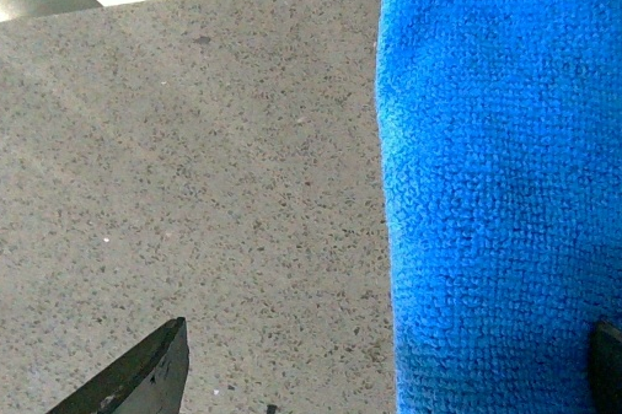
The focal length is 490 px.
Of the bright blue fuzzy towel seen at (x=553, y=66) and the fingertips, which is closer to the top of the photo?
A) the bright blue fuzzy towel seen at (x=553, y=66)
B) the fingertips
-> A
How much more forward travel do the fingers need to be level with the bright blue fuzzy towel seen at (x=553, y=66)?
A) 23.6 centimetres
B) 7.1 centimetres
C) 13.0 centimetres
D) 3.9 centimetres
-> D
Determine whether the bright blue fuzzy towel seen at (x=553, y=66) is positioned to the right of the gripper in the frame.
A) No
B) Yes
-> B
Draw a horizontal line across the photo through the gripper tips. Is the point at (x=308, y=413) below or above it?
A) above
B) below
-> B
